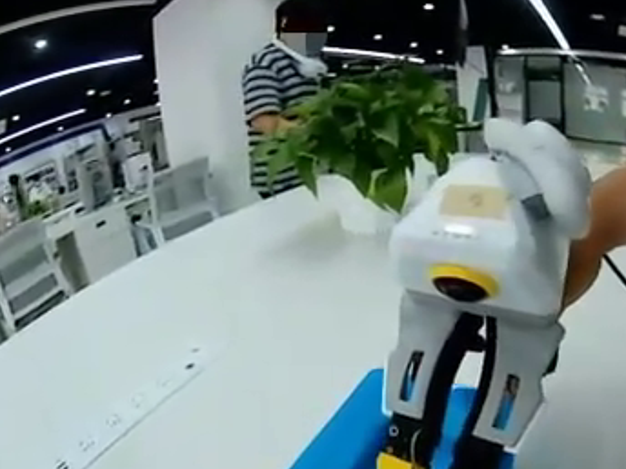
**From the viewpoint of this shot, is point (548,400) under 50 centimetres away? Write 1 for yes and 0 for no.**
1

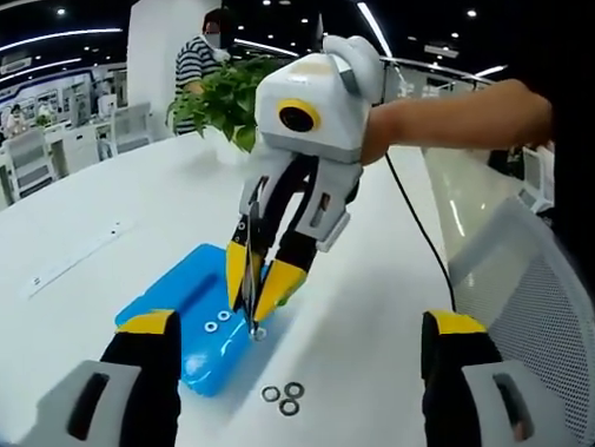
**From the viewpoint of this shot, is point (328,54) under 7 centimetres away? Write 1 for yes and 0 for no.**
0

